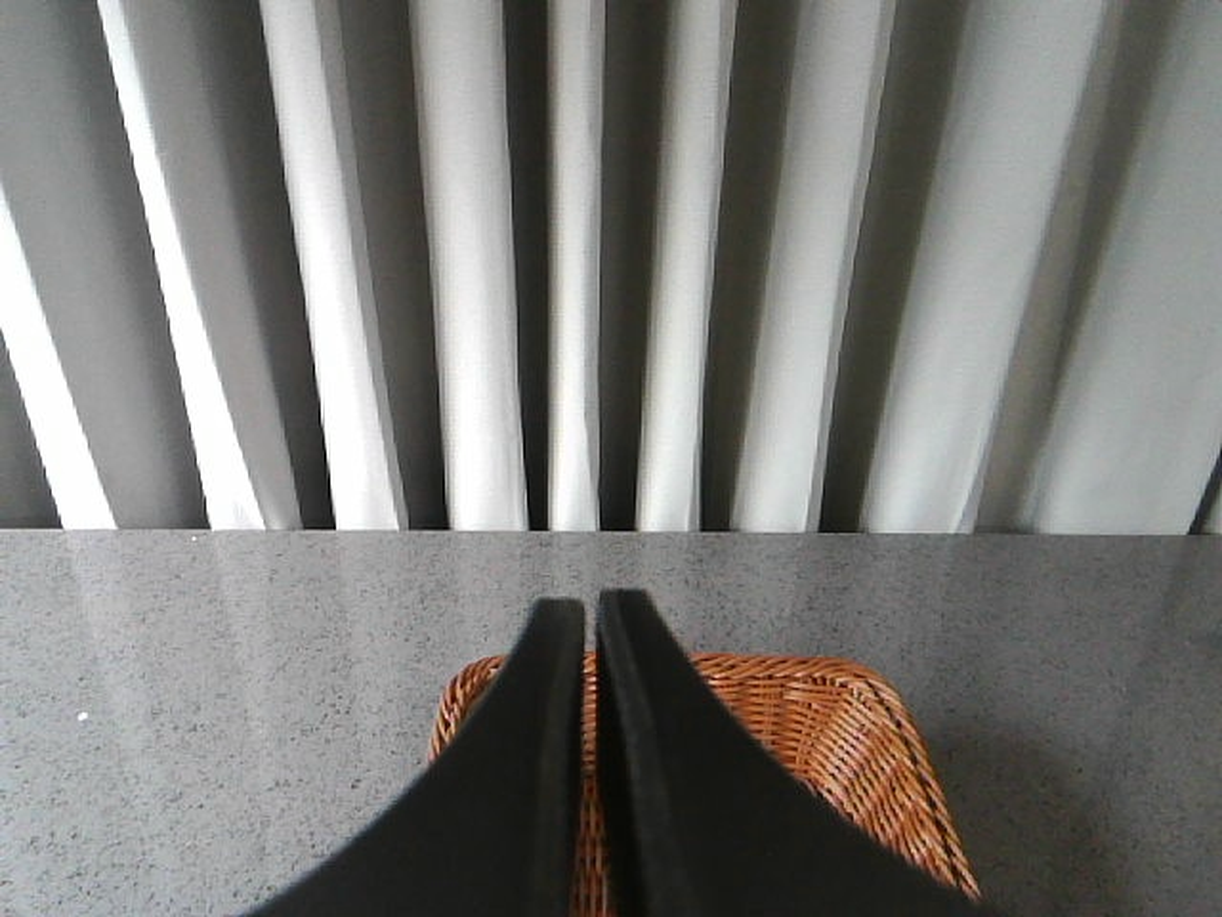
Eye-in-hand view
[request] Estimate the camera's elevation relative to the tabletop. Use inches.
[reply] 16.9
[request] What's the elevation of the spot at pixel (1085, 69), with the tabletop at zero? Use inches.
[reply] 13.6
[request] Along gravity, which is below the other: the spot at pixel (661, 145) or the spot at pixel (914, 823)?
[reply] spot at pixel (914, 823)
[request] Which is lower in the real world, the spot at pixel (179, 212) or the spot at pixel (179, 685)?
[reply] spot at pixel (179, 685)
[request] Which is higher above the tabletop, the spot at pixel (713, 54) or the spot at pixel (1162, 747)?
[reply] spot at pixel (713, 54)
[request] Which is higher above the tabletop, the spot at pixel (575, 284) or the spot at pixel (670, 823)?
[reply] spot at pixel (670, 823)
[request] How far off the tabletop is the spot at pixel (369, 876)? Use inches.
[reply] 14.7
